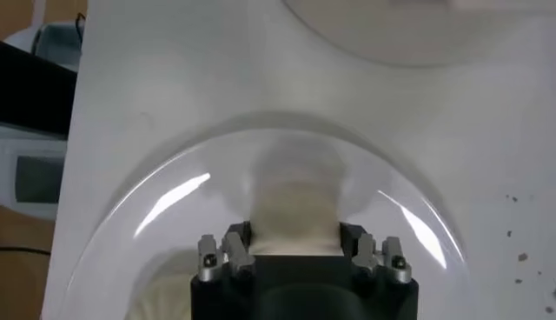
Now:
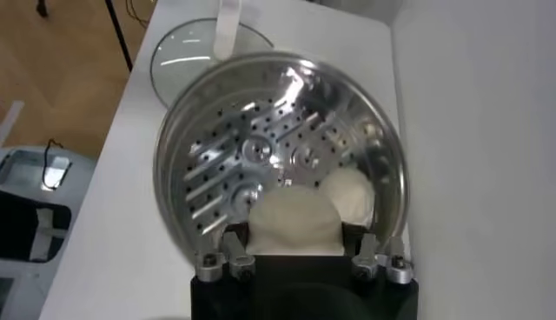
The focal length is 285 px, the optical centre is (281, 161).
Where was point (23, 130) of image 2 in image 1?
[55, 21]
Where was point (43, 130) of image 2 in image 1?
[74, 18]
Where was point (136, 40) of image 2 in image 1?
out of view
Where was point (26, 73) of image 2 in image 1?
out of view
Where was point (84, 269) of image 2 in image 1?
[120, 52]
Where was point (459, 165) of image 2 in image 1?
out of view
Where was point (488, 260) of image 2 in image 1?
out of view
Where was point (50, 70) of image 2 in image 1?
out of view
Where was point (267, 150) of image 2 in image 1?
out of view
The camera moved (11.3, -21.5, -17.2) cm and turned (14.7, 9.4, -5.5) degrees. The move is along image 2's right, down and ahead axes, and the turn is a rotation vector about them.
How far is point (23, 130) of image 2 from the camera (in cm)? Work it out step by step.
In image 1: (55, 21)
Lens distortion: small
Corrected for the turn = (55, 21) rotated by (-14.7, -9.4, 5.5) degrees = (10, 66)
Disparity in y = 66 − 130 = -64 px
Pixels from centre = 66 − 161 = -95 px
Depth = (focal length × move down − pixels from centre × move ahead) ÷ disparity = (285 × (-21.5) − (-95) × (-17.2)) ÷ (-64) = (-6127.5 − 1634) ÷ (-64) = -7761.5 ÷ (-64) = 121.3 cm
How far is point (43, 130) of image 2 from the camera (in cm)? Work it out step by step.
In image 1: (74, 18)
Lens distortion: small
Corrected for the turn = (74, 18) rotated by (-14.7, -9.4, 5.5) degrees = (33, 67)
Disparity in y = 67 − 130 = -63 px
Pixels from centre = 67 − 161 = -94 px
Depth = (focal length × move down − pixels from centre × move ahead) ÷ disparity = (285 × (-21.5) − (-94) × (-17.2)) ÷ (-63) = (-6127.5 − 1616.8) ÷ (-63) = -7744.3 ÷ (-63) = 122.9 cm
